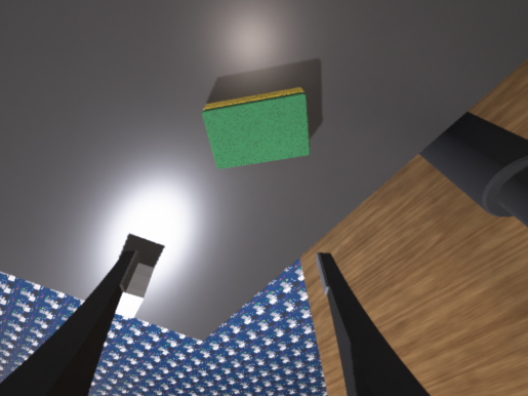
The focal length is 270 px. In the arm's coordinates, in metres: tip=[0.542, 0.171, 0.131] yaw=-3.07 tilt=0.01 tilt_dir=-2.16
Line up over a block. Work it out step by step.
Block: pixel (135, 290)
Where the gripper would land: (238, 133)
Offset right in the image ≈ -0.143 m
Offset up in the image ≈ -0.222 m
Image right, in the arm's axes = (cos(yaw), sin(yaw)) = (cos(-3.07), sin(-3.07)) = (-0.997, -0.072)
Image up, in the arm's axes = (-sin(yaw), cos(yaw)) = (0.072, -0.997)
Move = offset right * image right + offset up * image up = -0.143 * (-0.997, -0.072) + (-0.222) * (0.072, -0.997) = (0.127, 0.232) m
New position = tip + move = (0.542, 0.171) + (0.127, 0.232) = (0.669, 0.403) m
Length of the move = sqrt(0.127^2 + 0.232^2) = 0.264 m
Lined up before moving (within 0.02 m)? 0.264 >= 0.02, so no
